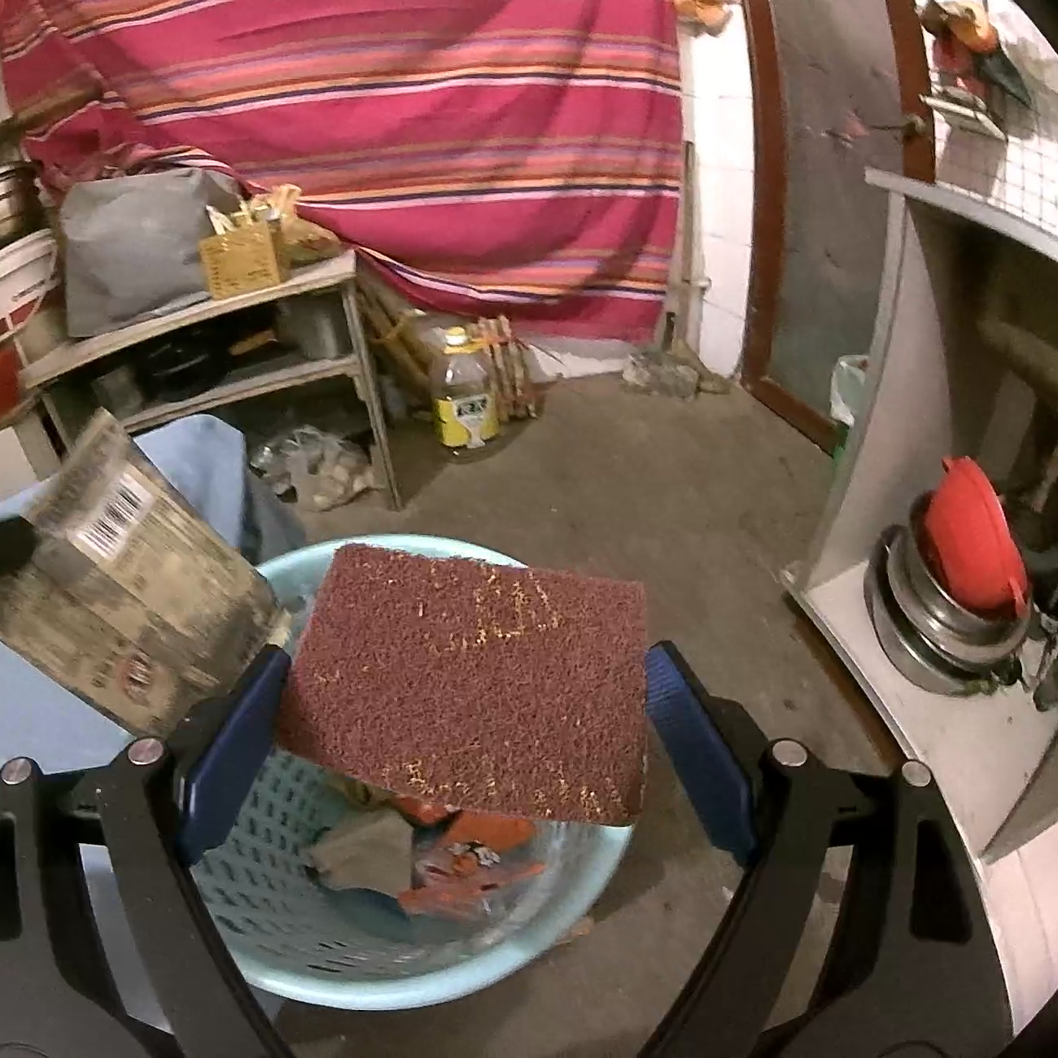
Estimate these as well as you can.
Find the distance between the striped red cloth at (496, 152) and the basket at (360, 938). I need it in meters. Measured point to point, the striped red cloth at (496, 152) and the basket at (360, 938) are 1.464 meters apart.
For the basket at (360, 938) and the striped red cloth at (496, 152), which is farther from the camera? Of the basket at (360, 938) and the striped red cloth at (496, 152), the more distant from the viewpoint is the striped red cloth.
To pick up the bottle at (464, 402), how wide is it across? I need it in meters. The physical width of the bottle at (464, 402) comes out to 0.148 meters.
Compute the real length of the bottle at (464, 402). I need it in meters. The overall length of the bottle at (464, 402) works out to 0.315 meters.
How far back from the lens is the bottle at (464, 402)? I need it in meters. The estimated depth of the bottle at (464, 402) from the camera is 1.188 meters.
